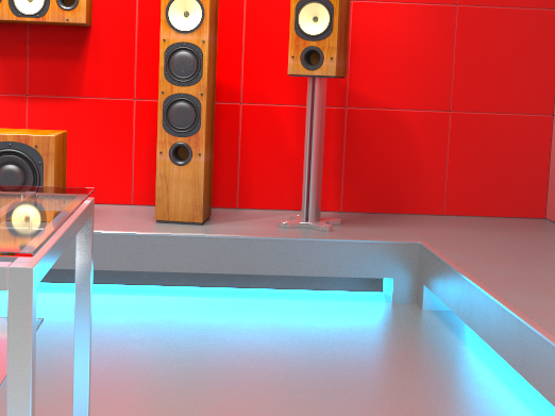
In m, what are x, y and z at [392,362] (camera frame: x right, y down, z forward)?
(0.36, 0.49, 3.00)

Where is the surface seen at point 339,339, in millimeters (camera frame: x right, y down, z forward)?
(211, 448, 3230)

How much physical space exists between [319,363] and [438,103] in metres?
1.94

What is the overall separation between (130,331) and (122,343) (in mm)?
143

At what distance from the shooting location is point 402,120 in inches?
177

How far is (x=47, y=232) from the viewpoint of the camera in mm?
1057

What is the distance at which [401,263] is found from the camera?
12.4ft

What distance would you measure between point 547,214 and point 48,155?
239 centimetres

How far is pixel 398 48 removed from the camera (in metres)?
4.45

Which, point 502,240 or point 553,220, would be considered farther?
point 553,220

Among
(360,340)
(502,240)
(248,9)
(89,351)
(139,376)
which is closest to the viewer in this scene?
(89,351)

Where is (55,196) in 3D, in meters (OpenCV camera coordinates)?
(-0.32, -0.02, 1.36)

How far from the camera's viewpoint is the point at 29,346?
0.95 metres

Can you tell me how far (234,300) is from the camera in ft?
12.2

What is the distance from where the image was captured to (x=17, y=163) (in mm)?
3793

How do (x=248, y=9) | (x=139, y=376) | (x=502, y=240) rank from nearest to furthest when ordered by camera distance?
(x=139, y=376) < (x=502, y=240) < (x=248, y=9)

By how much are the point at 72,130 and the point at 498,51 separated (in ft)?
6.70

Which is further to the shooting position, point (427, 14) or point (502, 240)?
point (427, 14)

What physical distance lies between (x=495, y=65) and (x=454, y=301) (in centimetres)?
165

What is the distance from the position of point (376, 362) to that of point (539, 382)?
0.65m

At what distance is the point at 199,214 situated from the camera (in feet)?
12.9

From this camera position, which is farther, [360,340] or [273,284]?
[273,284]

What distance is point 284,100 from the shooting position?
4.44 meters
